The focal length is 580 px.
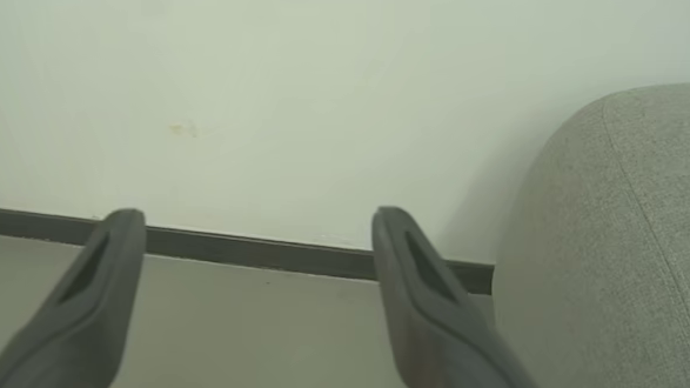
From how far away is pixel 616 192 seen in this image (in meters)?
0.394

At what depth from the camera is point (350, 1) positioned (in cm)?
54.0

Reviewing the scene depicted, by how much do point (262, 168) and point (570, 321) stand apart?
1.284 feet

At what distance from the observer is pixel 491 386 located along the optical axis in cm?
7.2

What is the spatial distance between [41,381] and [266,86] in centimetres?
55.7

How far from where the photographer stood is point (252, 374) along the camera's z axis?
2.080 ft

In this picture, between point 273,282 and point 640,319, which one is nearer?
point 640,319

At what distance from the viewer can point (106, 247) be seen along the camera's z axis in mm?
94

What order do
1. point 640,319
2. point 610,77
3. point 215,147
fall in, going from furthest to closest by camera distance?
point 215,147 > point 610,77 > point 640,319

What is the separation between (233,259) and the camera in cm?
76.3

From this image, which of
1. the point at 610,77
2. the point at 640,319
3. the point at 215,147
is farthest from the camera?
the point at 215,147

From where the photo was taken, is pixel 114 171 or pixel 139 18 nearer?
pixel 139 18

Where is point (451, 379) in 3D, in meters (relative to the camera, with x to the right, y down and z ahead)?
(0.013, 0.023, 0.074)

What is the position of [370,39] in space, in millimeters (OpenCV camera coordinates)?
(23, -147, 560)

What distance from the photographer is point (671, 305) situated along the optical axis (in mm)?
309

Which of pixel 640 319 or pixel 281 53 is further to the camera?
pixel 281 53

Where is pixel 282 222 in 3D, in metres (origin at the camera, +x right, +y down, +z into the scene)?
(-0.079, 0.035, 0.718)

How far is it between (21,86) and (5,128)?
0.257ft

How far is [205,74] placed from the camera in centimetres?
60.9

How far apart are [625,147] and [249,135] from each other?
37.7 centimetres

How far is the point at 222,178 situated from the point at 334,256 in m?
0.172

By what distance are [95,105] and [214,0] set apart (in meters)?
0.207

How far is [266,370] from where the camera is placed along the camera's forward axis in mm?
639
